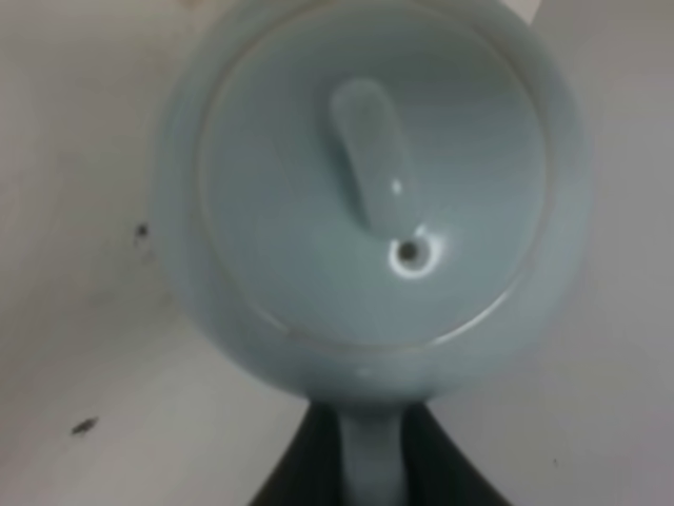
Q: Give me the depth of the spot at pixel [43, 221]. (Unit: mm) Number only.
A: 192
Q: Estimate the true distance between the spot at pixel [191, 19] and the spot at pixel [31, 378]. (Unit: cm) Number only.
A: 12.9
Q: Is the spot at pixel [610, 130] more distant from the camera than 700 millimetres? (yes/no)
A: no
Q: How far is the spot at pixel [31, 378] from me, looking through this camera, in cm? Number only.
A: 21.5
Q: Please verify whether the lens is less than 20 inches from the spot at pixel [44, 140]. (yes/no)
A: yes
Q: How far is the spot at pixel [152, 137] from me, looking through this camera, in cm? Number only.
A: 20.4
